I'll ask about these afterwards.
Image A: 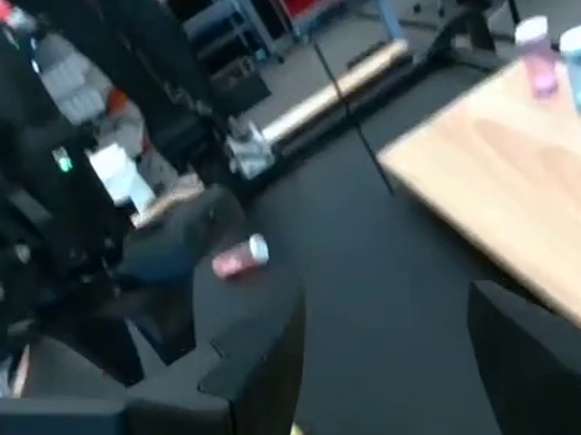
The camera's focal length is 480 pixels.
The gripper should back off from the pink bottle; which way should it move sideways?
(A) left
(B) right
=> A
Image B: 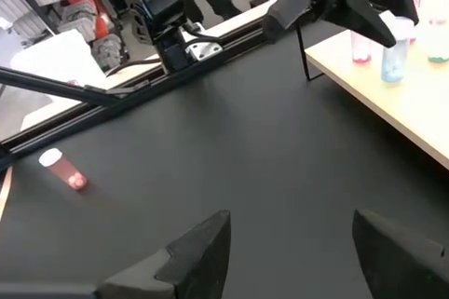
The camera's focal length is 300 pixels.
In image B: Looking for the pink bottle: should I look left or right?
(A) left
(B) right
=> A
